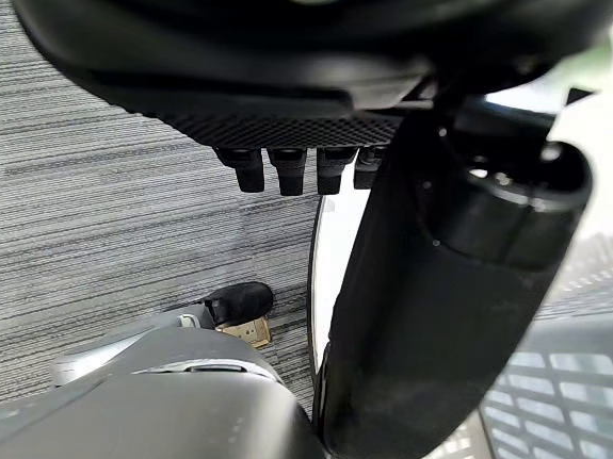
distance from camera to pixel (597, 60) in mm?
48
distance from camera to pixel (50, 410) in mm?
89
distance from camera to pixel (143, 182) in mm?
613
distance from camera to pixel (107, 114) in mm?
622
